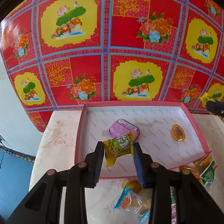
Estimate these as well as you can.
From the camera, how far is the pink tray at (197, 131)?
196 millimeters.

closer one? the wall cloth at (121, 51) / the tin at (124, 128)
The wall cloth.

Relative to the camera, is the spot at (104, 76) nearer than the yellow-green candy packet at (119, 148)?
No.

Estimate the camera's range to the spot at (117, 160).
179 millimeters.

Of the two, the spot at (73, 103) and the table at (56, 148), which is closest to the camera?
The table at (56, 148).

